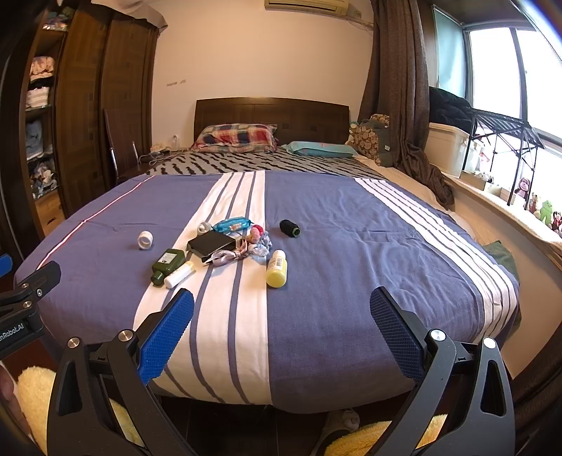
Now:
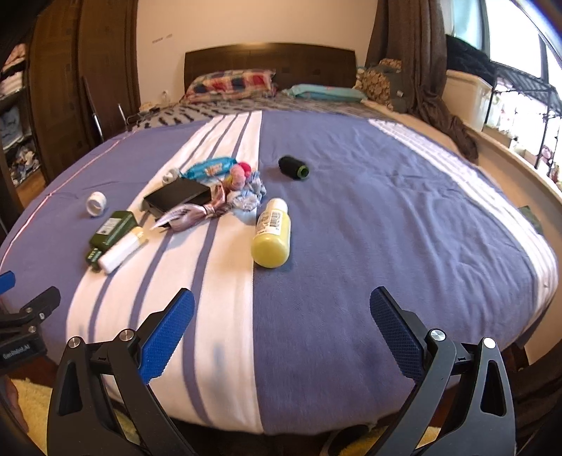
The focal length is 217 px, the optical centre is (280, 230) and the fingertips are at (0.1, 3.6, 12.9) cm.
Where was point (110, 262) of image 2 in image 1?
[173, 281]
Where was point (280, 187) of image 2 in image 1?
[281, 242]
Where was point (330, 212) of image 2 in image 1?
[311, 259]
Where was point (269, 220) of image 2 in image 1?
[276, 262]
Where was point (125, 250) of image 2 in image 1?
[182, 274]
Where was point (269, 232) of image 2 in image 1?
[276, 268]
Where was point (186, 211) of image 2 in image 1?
[224, 254]
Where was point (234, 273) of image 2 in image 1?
[256, 290]
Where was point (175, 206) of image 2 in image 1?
[215, 250]
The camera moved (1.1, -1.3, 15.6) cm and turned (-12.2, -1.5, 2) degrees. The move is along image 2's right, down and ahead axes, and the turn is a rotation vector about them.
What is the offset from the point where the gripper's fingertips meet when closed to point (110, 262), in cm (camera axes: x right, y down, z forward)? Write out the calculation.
Same point in image 1: (173, 281)
Lens distortion: too large to triangulate
Depth ≈ 16.7 cm
Right of the camera ≈ -17.2 cm
Down from the camera ≈ 3.2 cm
From the fingertips = (right, down, depth) - fingertips = (-17.2, 3.2, 16.7) - (0.1, 3.6, 12.9) = (-17.3, -0.4, 3.8) cm
Is that point where the fingertips would close? no
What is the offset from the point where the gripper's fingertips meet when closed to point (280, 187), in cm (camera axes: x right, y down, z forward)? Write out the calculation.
Same point in image 1: (281, 242)
Lens distortion: small
Corrected for the turn = (281, 242) rotated by (12.2, 1.5, -2) degrees = (286, 195)
Shift in y = 195 - 187 = 8 px, too small to triangulate
Depth ≈ 29.2 cm
Right of the camera = (x - centre x) · depth / focal length = (280 - 280) · 29.2 / 217 = 0.0 cm
Down from the camera = (y - centre y) · depth / focal length = (187 - 230) · 29.2 / 217 = -5.8 cm
From the fingertips = (right, down, depth) - fingertips = (0.0, -5.8, 29.2) - (0.1, 3.6, 12.9) = (-0.1, -9.4, 16.3) cm
Is that point where the fingertips would close? no
